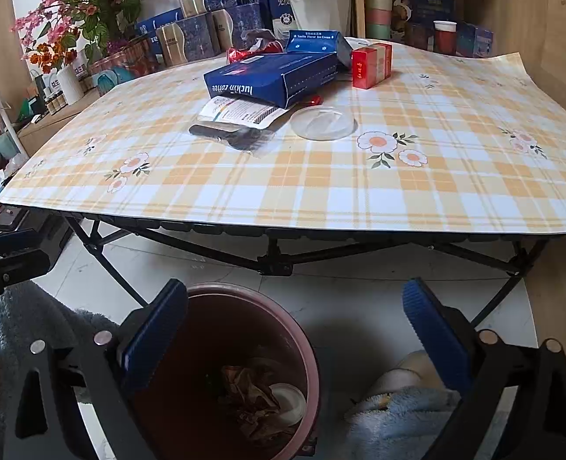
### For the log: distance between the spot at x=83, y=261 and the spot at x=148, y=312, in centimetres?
I get 108.1 centimetres.

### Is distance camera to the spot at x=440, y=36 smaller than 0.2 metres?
Nope

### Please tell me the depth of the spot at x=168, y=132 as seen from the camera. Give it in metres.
That's 0.313 metres.

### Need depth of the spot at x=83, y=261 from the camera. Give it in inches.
Maybe 33.7 inches.

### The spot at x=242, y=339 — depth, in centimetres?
The camera is 41.6 centimetres from the spot at x=242, y=339.

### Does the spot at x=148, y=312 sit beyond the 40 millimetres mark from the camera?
Yep

